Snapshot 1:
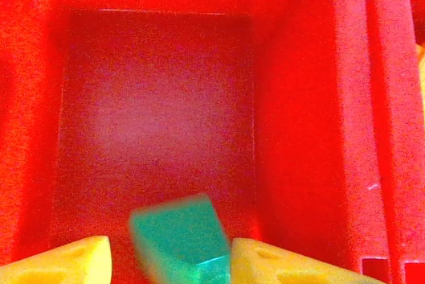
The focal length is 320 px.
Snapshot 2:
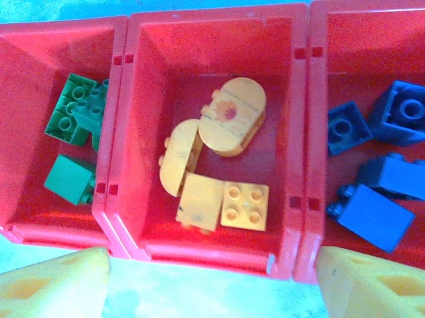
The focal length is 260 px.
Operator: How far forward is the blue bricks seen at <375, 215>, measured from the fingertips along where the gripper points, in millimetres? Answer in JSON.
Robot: {"estimate_mm": 73}
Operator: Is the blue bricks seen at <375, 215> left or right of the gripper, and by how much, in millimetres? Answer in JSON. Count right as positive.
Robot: {"right_mm": 110}
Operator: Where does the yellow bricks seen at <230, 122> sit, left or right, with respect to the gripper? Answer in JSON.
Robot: {"estimate": "right"}
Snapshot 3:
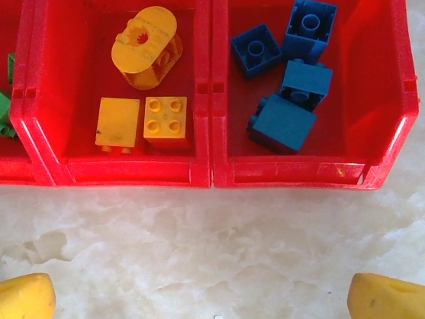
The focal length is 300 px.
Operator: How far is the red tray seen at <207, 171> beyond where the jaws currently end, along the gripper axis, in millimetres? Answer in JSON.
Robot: {"estimate_mm": 123}
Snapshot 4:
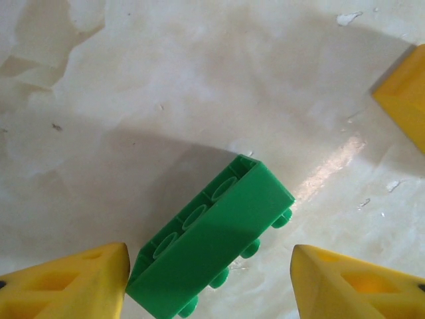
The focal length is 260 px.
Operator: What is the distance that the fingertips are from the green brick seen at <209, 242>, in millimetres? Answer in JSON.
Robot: {"estimate_mm": 10}
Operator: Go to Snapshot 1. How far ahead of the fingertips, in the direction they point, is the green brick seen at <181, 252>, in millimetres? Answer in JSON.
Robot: {"estimate_mm": 12}
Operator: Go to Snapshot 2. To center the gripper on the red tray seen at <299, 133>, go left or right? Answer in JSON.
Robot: {"estimate": "right"}
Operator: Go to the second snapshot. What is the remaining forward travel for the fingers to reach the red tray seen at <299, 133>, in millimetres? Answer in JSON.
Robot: {"estimate_mm": 73}
